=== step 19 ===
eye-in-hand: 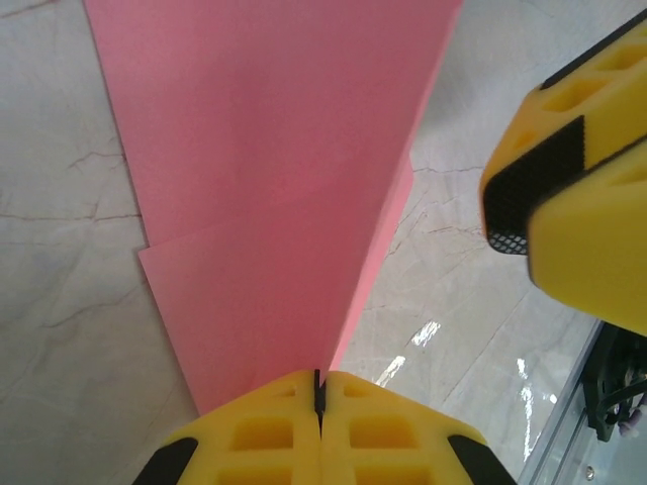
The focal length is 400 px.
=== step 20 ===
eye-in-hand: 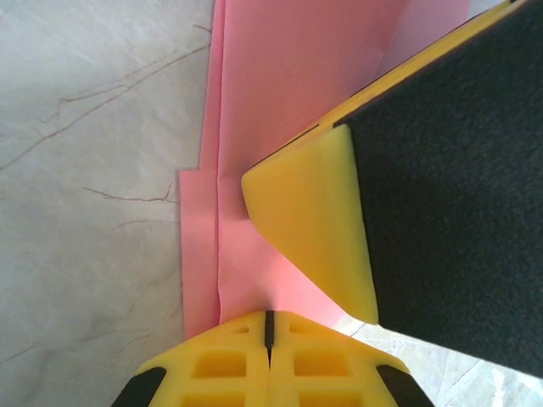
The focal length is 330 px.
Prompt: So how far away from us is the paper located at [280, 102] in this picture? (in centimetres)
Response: 8.6

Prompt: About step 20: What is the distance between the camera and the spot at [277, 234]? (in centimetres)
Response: 7.0

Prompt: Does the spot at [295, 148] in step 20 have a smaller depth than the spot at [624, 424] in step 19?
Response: yes

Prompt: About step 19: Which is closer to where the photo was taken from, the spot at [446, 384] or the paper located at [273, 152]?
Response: paper located at [273, 152]

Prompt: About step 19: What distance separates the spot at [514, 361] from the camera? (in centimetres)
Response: 20.9

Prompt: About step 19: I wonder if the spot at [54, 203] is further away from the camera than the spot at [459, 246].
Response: no

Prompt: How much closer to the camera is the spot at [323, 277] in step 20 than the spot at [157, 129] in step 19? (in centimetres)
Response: 2.3

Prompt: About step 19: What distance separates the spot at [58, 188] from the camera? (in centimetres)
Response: 7.3

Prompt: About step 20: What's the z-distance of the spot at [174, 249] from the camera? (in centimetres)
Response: 7.8

